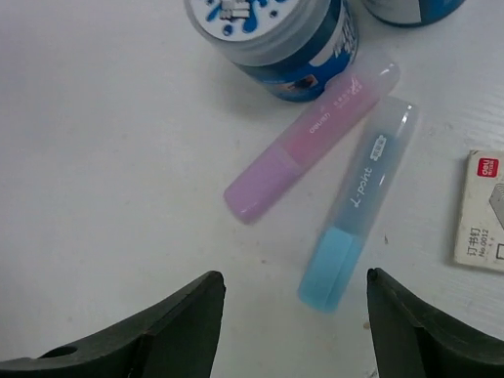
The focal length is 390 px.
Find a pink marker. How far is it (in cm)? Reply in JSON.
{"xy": [312, 137], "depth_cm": 20.7}
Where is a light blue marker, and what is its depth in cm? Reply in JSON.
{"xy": [357, 210], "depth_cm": 19.9}
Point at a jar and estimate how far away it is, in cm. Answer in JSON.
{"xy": [263, 28], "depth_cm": 15.9}
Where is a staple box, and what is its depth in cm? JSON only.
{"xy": [497, 210], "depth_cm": 17.7}
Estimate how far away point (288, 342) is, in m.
0.226
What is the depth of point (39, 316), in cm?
29.2
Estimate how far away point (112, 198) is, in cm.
27.0
